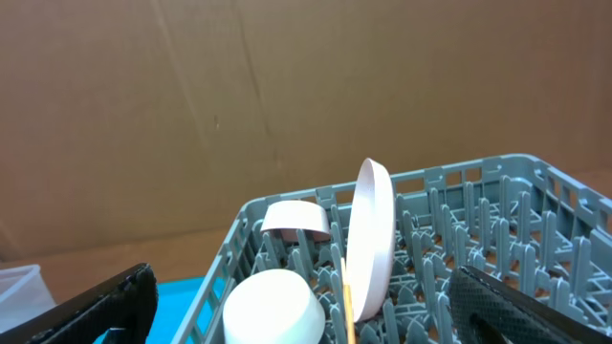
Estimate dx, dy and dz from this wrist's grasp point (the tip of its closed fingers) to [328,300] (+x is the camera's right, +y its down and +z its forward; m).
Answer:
(0.033, 0.135, 0.310)

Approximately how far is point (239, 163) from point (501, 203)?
48.9 cm

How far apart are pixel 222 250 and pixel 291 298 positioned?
0.155 m

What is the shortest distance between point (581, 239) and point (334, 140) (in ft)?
1.328

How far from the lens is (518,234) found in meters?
0.446

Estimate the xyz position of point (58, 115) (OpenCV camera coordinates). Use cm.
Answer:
(-53.1, -12.1, 66.7)

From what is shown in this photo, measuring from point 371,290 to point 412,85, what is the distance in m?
0.418

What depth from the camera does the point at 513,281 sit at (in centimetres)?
39.8

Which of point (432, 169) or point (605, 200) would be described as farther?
point (432, 169)

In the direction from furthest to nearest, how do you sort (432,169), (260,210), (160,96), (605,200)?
1. (160,96)
2. (260,210)
3. (432,169)
4. (605,200)

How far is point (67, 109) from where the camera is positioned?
660mm

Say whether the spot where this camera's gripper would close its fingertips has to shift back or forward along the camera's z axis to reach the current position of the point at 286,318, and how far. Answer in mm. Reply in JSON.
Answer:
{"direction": "forward", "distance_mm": 220}

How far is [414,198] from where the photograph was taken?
1.761 feet

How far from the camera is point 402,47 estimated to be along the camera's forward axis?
54.8cm

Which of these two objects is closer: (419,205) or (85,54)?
(419,205)

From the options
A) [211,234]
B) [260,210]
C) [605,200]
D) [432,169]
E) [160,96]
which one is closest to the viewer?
[605,200]

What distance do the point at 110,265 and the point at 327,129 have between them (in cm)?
57.5

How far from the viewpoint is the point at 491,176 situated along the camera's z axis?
512 mm

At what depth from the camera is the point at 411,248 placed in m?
0.462

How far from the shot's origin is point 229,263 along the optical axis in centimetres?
45.0

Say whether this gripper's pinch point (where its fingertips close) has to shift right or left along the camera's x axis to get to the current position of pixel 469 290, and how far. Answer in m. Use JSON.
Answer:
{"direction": "right", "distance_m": 0.047}

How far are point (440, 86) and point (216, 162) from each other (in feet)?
1.545

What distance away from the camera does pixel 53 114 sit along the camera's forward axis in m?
0.667

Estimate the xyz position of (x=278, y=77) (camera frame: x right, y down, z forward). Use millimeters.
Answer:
(-46, -177, 589)

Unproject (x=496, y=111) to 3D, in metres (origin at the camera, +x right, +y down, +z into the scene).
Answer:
(0.360, -0.111, 0.573)

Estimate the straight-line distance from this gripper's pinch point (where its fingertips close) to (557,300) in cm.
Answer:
31.1
